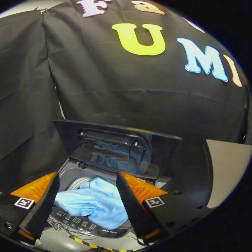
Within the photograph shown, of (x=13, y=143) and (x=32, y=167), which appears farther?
(x=32, y=167)

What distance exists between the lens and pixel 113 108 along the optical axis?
658 mm

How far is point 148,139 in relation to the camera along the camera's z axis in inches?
11.13

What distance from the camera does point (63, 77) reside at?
537 millimetres

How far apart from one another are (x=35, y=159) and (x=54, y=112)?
376 mm

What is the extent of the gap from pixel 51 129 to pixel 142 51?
77.4 centimetres

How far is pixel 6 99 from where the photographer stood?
0.297 metres

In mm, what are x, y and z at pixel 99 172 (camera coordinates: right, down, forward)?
(-87, 200, 382)

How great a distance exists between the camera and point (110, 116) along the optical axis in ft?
2.249

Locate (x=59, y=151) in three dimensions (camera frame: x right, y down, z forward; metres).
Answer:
(-0.434, 0.201, 0.643)

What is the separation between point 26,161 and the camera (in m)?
0.429

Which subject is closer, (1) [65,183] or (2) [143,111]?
(1) [65,183]

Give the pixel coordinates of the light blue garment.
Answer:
(96, 203)

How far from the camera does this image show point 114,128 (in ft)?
0.949

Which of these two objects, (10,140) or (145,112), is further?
(145,112)

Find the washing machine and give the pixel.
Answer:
[78,221]

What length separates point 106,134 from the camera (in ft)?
1.031

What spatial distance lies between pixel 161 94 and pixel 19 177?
1.009 metres

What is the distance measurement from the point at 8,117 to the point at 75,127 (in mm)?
409

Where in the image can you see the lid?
(115, 143)
